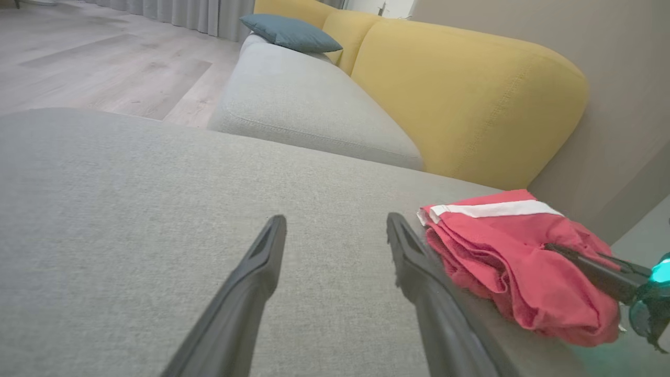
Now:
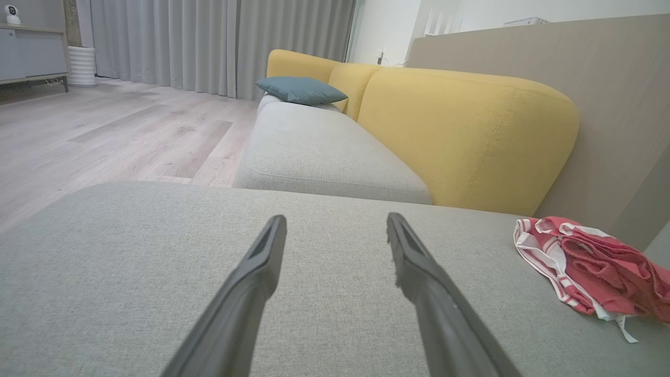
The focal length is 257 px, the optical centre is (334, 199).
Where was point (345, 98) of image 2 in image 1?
[340, 49]
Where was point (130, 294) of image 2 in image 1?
[49, 248]
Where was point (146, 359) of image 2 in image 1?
[62, 338]
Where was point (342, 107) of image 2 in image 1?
[335, 59]
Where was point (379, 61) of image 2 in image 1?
[380, 11]
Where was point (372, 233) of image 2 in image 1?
[365, 195]
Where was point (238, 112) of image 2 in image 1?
[219, 53]
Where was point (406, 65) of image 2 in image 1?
[410, 19]
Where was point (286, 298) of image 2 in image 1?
hidden
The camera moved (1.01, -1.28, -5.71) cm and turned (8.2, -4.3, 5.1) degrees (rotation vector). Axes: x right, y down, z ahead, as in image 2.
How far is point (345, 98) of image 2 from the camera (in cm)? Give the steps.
Match in image 1: (340, 49)
Lens distortion: small
Without the rotation = (340, 49) rotated by (-8.2, 4.3, -5.1) degrees = (347, 94)
Parallax in y = 94 - 98 = -4 px, too small to triangulate
Depth by eye ~ 188.2 cm
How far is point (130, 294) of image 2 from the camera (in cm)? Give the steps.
Match in image 1: (49, 248)
Lens distortion: too large to triangulate
Depth by eye ~ 22.8 cm
